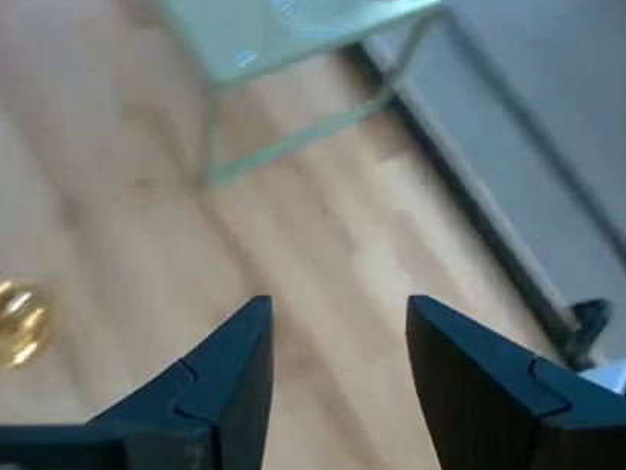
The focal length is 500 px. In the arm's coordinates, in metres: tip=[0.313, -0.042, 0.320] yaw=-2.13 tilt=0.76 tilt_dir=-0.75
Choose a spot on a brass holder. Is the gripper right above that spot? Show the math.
Brass holder: at (11, 303)
Where the gripper would land: (244, 407)
Offset right in the picture ≈ -0.193 m
Offset up in the picture ≈ 0.074 m
Picture right, in the arm's axes = (cos(yaw), sin(yaw)) = (cos(-2.13), sin(-2.13)) = (-0.531, -0.848)
Picture up, in the arm's axes = (-sin(yaw), cos(yaw)) = (0.848, -0.531)
Move = offset right * picture right + offset up * picture up = -0.193 * (-0.531, -0.848) + 0.074 * (0.848, -0.531) = (0.165, 0.124) m
New position = tip + move = (0.313, -0.042) + (0.165, 0.124) = (0.478, 0.082) m
Distance to move = sqrt(0.165^2 + 0.124^2) = 0.206 m
Lined up (within 0.02 m)? 0.206 >= 0.02, so no
